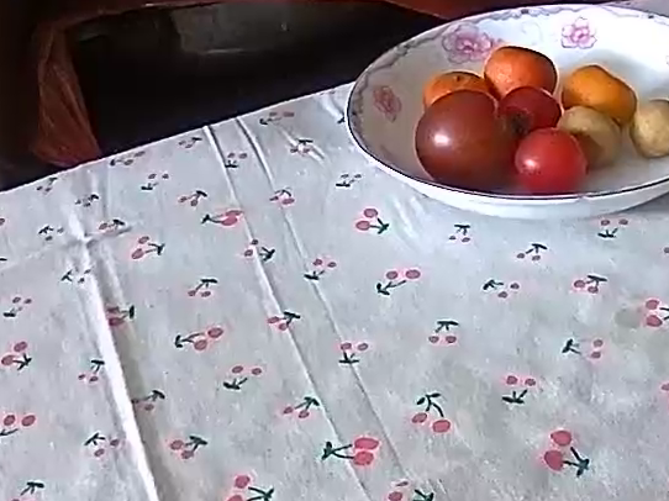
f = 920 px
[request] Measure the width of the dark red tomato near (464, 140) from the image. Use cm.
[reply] 4.0
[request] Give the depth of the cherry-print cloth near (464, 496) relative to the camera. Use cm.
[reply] 27.2
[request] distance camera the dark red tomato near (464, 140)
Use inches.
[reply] 14.2
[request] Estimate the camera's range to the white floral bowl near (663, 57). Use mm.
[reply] 433
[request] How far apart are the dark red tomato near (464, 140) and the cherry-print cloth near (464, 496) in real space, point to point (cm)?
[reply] 15.5
